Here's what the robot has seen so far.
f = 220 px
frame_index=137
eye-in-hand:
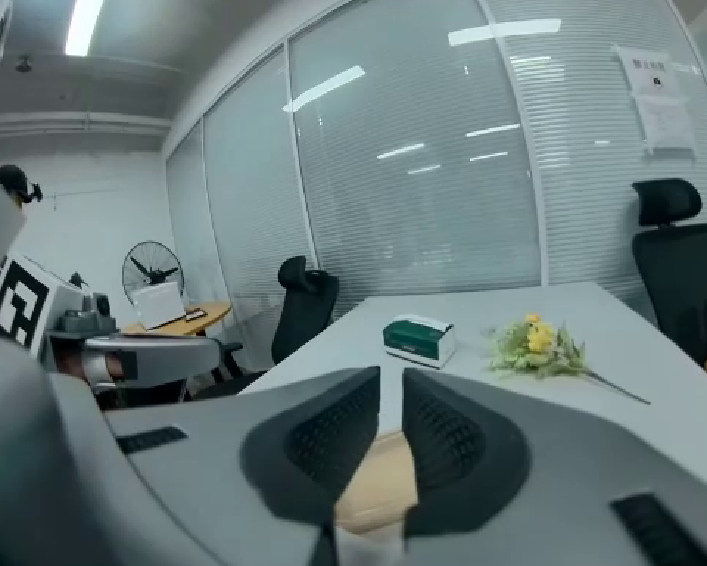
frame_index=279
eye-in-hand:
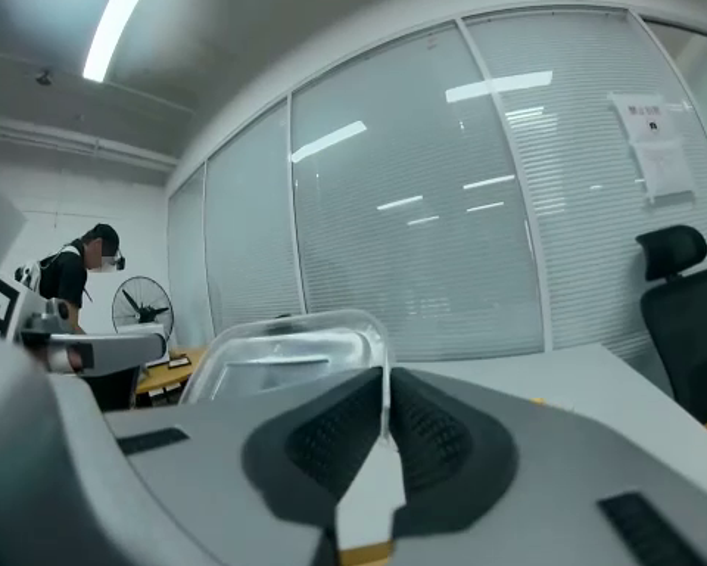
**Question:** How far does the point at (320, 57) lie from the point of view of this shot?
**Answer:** around 1043 millimetres

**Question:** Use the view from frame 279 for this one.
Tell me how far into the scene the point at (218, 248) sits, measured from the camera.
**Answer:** around 1613 millimetres

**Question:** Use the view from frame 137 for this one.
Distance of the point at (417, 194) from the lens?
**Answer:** around 857 millimetres

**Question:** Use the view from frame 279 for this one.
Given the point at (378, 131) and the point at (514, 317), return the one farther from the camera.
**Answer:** the point at (378, 131)

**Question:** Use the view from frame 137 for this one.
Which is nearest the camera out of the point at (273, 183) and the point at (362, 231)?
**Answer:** the point at (362, 231)

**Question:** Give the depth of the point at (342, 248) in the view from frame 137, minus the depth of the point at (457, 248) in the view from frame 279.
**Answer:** 349 millimetres

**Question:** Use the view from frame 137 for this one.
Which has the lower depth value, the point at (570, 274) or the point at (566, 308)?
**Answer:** the point at (566, 308)

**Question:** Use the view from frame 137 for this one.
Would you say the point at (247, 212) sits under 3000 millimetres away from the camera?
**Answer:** yes

